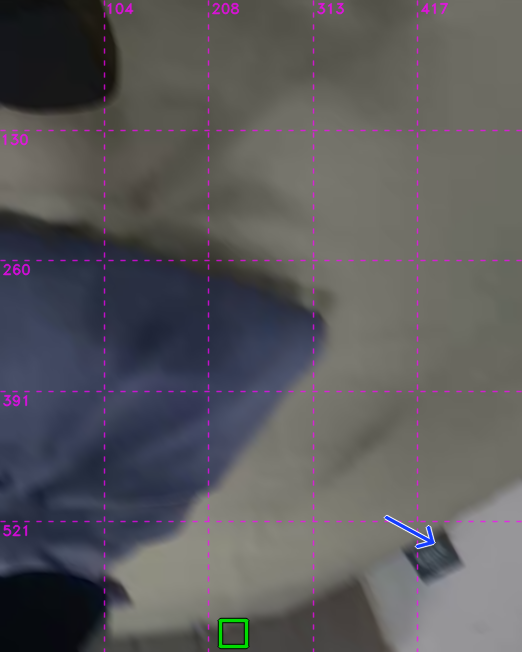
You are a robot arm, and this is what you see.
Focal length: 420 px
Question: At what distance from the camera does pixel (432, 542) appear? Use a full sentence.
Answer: Pixel (432, 542) lies at roughly 1121mm from the camera.

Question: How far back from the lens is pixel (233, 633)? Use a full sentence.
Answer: The estimated depth of pixel (233, 633) from the camera is 968mm.

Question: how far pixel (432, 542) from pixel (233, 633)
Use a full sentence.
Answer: The distance separating pixel (432, 542) and pixel (233, 633) is roughly 656mm.

